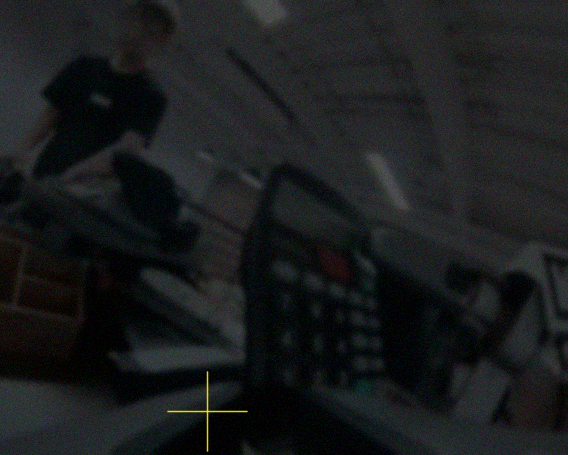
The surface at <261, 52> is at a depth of 2.59 m.
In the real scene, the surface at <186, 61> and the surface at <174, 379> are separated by 4.39 m, point to point.
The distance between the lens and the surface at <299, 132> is 4.00 m.
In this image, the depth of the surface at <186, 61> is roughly 3.50 m.
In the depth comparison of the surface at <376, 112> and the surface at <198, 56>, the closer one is the surface at <376, 112>.
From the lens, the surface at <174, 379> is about 0.30 m away.
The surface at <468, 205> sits 2.97 m from the camera.
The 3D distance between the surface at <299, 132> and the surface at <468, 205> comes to 2.55 m.
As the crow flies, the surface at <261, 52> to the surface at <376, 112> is 1.39 m.
